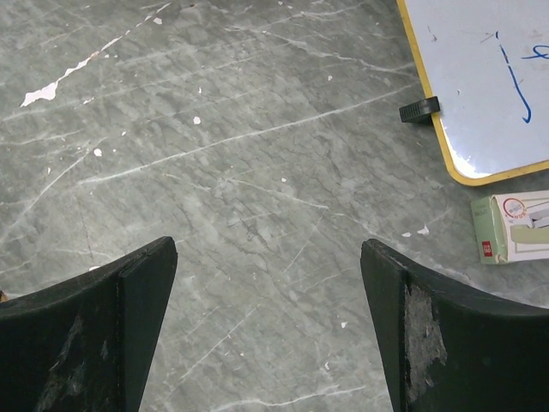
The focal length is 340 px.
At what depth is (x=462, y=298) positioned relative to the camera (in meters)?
0.080

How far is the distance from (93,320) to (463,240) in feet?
0.972

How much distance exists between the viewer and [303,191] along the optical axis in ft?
0.987

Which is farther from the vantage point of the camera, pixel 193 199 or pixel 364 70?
pixel 364 70

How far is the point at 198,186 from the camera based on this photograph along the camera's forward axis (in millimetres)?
302

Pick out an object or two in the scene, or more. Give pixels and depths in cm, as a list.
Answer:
- whiteboard [480, 77]: 26.8 cm

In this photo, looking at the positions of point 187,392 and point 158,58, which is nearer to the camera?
point 187,392

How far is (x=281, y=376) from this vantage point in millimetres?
276

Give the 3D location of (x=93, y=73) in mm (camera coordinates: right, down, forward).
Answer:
(-180, -124, 319)

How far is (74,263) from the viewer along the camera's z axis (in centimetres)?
29.1

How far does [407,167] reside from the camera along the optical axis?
30.5 cm

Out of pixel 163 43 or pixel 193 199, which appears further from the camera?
pixel 163 43

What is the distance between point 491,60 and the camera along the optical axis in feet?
0.868

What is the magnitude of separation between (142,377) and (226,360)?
0.181 meters

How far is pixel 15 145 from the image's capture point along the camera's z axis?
308 millimetres

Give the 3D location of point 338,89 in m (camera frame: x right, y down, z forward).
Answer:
(0.054, -0.107, 0.317)

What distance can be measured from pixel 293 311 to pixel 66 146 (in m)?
0.254

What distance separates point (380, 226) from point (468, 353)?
23.3cm
